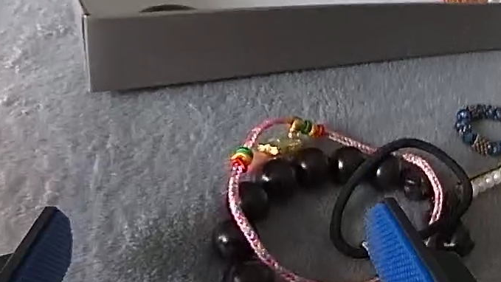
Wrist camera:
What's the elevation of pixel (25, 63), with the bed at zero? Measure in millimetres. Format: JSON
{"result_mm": 0}
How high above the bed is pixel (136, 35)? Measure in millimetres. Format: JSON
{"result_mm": 29}
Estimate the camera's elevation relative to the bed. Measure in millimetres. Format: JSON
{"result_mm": 124}
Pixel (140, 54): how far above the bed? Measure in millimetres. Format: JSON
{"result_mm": 20}
